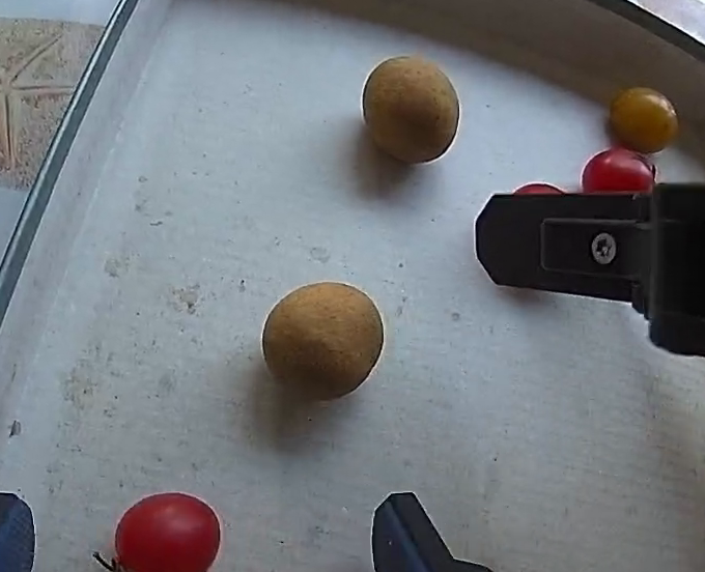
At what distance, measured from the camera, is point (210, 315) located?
0.145 meters

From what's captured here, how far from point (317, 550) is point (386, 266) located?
0.070m

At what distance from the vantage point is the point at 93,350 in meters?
0.136

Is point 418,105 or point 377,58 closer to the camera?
point 418,105

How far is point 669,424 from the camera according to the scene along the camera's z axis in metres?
0.169

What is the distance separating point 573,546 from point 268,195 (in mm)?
119

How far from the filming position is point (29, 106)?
15.9 centimetres

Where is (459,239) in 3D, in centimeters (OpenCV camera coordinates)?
(2.9, -1.2, 17.0)

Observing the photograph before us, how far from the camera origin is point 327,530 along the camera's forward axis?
13.3 cm

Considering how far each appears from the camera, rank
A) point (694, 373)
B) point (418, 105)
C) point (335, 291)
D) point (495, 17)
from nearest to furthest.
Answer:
1. point (335, 291)
2. point (418, 105)
3. point (694, 373)
4. point (495, 17)

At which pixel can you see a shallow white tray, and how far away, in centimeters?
(508, 490), 14.7 centimeters

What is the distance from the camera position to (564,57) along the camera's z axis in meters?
0.210

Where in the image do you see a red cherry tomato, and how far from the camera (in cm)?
(168, 542), 10.9 cm

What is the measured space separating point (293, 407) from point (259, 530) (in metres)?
0.028

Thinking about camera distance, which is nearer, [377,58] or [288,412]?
[288,412]

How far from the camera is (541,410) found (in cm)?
15.8

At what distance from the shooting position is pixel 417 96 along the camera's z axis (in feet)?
0.513

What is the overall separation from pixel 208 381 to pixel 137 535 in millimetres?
40

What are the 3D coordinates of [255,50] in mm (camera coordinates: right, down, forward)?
(-26, -70, 180)
